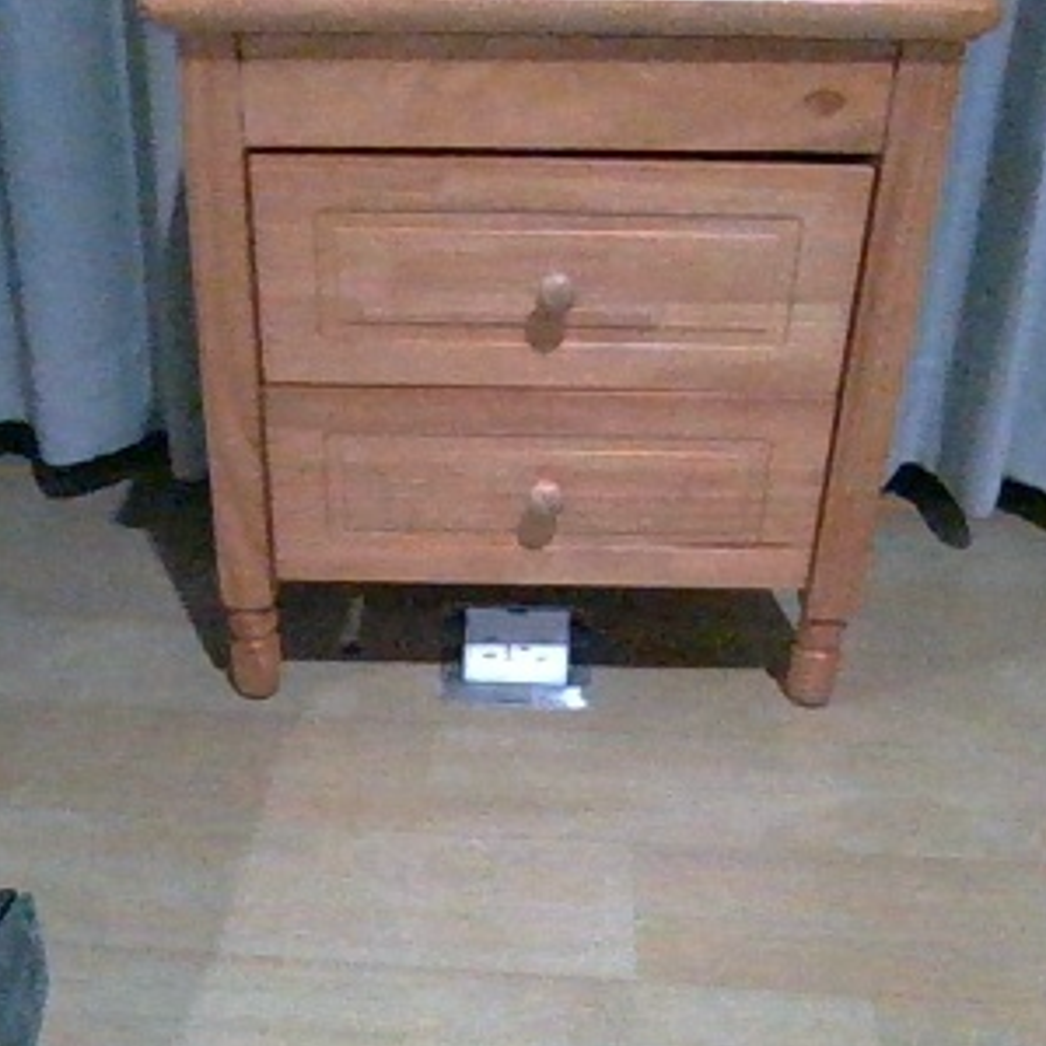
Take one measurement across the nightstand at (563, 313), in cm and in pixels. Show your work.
True span ≈ 44.1 cm
Opposite edges: (198, 307), (915, 320)
Span in pixels = √((915 - 198)² + (320 - 307)²) = 717 px
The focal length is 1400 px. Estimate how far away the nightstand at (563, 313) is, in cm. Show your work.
Distance from the camera = focal length · true span / span in pixels = 1400 · 44.1 / 717 = 86.1 cm
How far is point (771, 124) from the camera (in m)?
0.817
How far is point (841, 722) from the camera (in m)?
1.031
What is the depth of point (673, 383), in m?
0.878
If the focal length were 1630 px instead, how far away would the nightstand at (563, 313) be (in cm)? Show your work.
Distance from the camera = focal length · true span / span in pixels = 1630 · 44.1 / 717 = 100.3 cm
